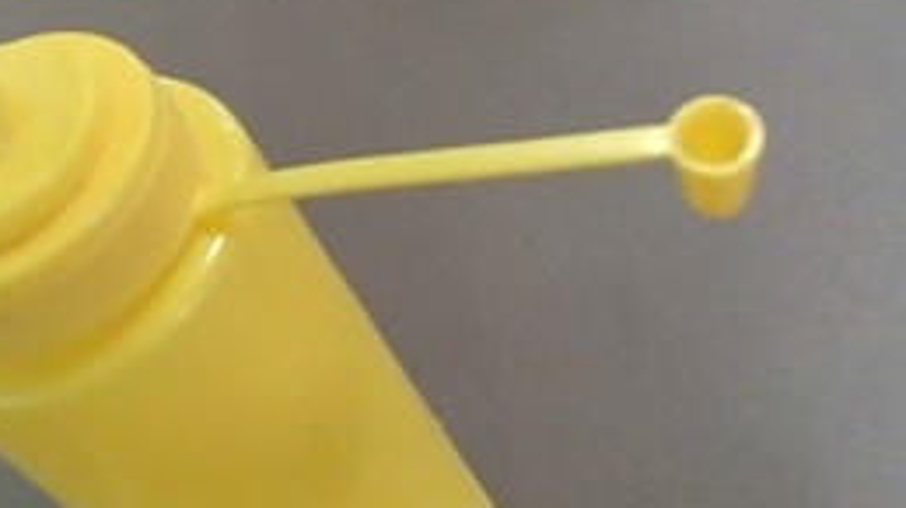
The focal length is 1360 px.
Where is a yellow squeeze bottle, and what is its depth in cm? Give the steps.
Location: (176, 362)
Endpoints: (27, 474), (246, 200)
Span in the image = sqrt((246 - 27)**2 + (474 - 200)**2) = 351 px
Actual span ~ 4.1 cm
Depth = focal length * actual span / span in the image = 1360 * 4.1 / 351 = 15.9 cm
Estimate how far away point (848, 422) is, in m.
0.262
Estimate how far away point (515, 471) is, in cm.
27.3
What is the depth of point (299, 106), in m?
0.355
